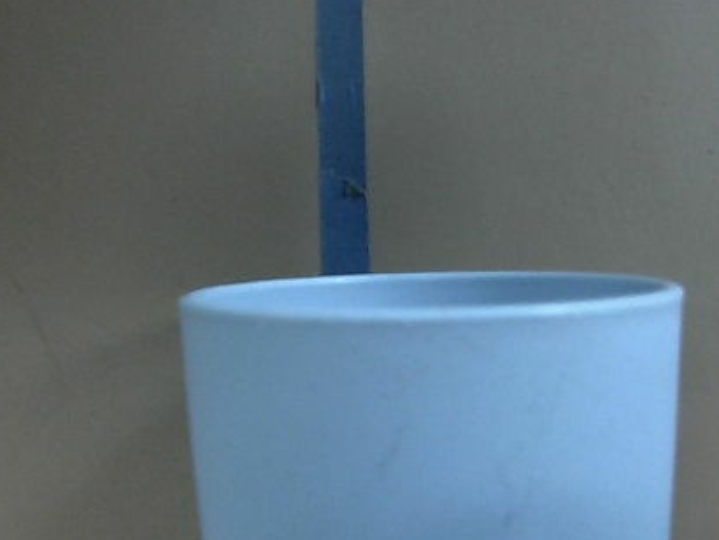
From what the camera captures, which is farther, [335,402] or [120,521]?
[120,521]

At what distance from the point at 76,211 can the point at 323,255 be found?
0.168ft

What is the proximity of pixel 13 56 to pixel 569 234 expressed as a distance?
122 millimetres

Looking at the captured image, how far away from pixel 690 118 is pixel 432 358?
0.376 feet

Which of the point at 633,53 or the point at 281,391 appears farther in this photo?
the point at 633,53

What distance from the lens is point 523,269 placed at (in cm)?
17.5

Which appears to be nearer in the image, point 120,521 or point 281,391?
point 281,391

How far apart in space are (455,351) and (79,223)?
0.103 metres

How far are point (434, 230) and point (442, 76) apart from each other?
3.4cm

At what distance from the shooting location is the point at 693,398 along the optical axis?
0.576ft

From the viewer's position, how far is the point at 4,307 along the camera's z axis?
0.168 m

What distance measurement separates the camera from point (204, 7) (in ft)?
0.570

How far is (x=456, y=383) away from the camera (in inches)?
3.79

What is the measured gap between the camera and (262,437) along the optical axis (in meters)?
0.106

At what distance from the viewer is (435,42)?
0.578 ft

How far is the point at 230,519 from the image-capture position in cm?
11.5

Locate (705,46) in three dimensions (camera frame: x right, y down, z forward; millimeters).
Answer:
(78, -50, 180)

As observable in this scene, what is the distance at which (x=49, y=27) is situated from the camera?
17.2cm

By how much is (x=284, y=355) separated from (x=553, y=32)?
112 millimetres

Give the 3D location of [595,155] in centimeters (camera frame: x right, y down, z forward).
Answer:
(5.2, -2.5, 17.7)

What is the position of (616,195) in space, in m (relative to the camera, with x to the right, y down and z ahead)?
(0.057, -0.016, 0.177)
